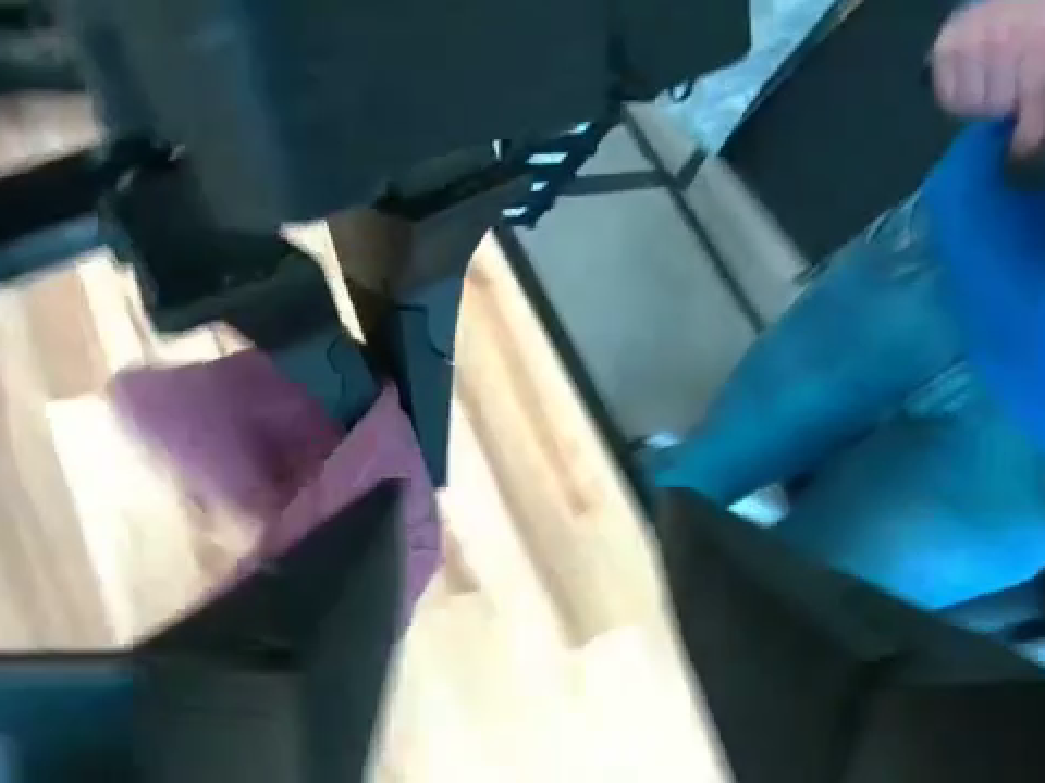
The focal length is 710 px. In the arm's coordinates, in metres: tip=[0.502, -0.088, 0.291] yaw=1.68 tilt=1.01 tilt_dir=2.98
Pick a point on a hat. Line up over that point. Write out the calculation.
Hat: at (310, 444)
Going straight down, the gripper lands at: (273, 759)
Error right in the picture ≈ -0.031 m (as if seen from straight overhead; perspective puts the point's pixel right of the landing spot)
Error up in the picture ≈ 0.041 m
Picture right, in the arm's axes = (cos(yaw), sin(yaw)) = (cos(1.68), sin(1.68)) = (-0.109, 0.994)
Picture up, in the arm's axes = (-sin(yaw), cos(yaw)) = (-0.994, -0.109)
Move = error right * picture right + error up * picture up = -0.031 * (-0.109, 0.994) + 0.041 * (-0.994, -0.109) = (-0.037, -0.035) m
Goal = tip + move = (0.502, -0.088) + (-0.037, -0.035) = (0.465, -0.123) m
Distance to move = sqrt((-0.037)^2 + (-0.035)^2) = 0.051 m
Lined up before the move (within 0.02 m)? 0.051 >= 0.02, so no
